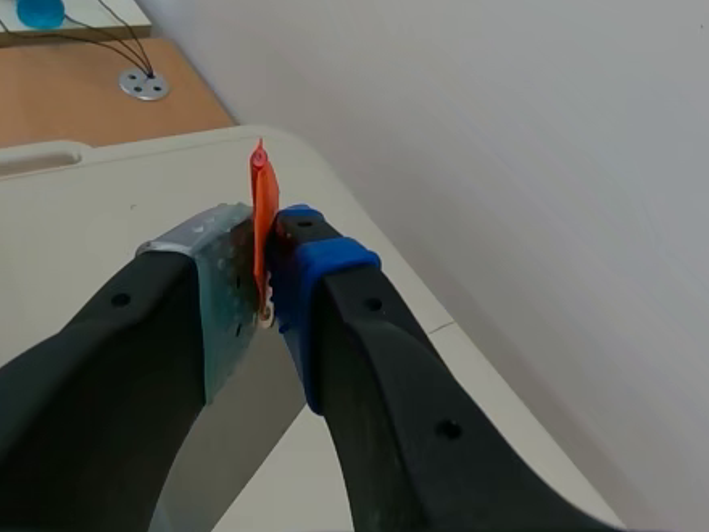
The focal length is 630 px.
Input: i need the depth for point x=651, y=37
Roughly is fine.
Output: 19 in
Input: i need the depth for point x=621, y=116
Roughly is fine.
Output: 21 in
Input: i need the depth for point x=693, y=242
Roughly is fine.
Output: 20 in
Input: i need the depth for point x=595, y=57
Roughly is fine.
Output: 21 in
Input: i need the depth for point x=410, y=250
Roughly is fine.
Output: 30 in
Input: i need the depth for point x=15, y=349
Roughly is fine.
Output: 15 in
